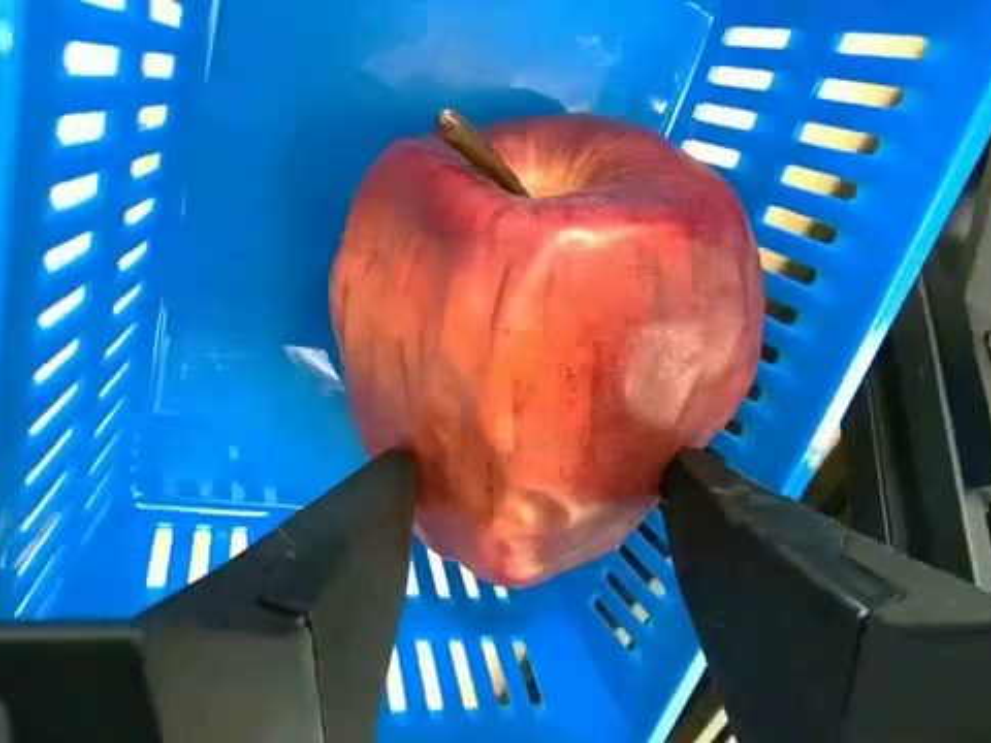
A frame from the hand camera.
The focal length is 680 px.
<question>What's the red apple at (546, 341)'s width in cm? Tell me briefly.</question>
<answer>The red apple at (546, 341): about 6.6 cm.</answer>
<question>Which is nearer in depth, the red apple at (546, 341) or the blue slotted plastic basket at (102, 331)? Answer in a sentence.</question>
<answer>That would be the red apple.</answer>
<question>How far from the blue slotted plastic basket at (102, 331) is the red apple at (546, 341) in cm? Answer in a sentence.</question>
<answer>It's about 9.1 cm.</answer>
